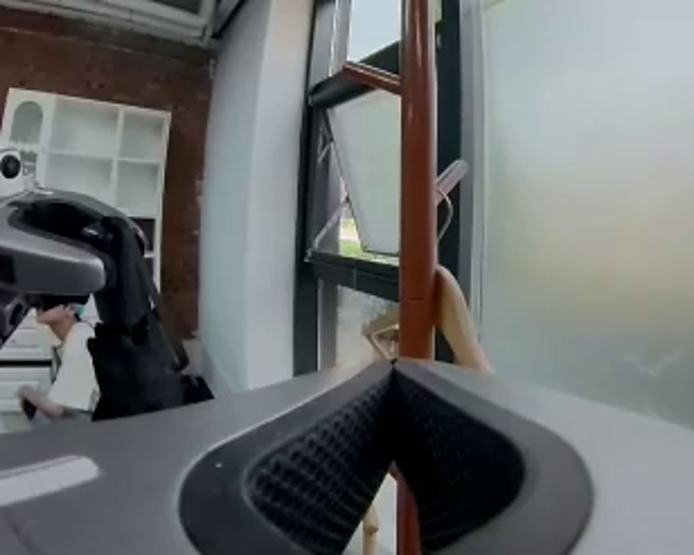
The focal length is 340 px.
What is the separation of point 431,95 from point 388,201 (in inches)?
43.80

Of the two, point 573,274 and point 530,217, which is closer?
point 573,274

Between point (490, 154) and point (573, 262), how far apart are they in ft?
1.29

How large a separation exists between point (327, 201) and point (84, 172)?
1.53m

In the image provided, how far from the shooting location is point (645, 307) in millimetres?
616

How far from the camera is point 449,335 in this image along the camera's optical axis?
0.29 metres

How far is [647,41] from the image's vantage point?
1.545 feet

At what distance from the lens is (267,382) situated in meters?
1.73

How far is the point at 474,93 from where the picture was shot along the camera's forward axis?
0.85 meters

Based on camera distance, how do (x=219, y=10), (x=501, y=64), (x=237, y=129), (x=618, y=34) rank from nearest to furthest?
(x=618, y=34) < (x=501, y=64) < (x=237, y=129) < (x=219, y=10)

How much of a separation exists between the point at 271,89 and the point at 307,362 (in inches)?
53.60

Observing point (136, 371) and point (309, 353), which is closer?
point (136, 371)

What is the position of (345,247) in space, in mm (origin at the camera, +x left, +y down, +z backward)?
(7, -146, -1676)

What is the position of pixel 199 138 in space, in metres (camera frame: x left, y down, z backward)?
(1.104, -0.955, -2.283)

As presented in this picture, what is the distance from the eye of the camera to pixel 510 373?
939 mm

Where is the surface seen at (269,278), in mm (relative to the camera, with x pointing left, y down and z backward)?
(366, 11, -1639)

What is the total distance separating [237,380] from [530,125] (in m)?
1.75

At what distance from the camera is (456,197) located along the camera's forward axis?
2.881ft

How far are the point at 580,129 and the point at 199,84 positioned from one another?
8.199ft

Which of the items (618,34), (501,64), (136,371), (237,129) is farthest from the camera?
(237,129)

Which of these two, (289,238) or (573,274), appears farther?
(289,238)

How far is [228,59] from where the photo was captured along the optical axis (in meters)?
1.89

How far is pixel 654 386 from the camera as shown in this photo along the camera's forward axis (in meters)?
0.61
